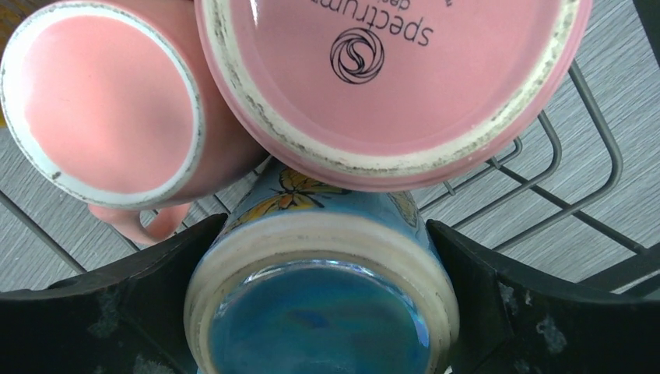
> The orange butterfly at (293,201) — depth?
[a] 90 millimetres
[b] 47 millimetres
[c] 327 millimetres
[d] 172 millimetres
[a] 90 millimetres
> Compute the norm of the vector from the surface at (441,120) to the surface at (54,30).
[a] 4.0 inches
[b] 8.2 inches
[a] 4.0 inches
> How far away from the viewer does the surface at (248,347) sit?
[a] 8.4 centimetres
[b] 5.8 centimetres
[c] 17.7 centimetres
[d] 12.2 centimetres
[a] 8.4 centimetres
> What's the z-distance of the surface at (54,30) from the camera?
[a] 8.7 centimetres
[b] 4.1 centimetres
[a] 8.7 centimetres
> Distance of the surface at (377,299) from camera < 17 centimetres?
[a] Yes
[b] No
[a] Yes
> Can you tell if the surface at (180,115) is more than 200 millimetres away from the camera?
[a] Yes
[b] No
[b] No
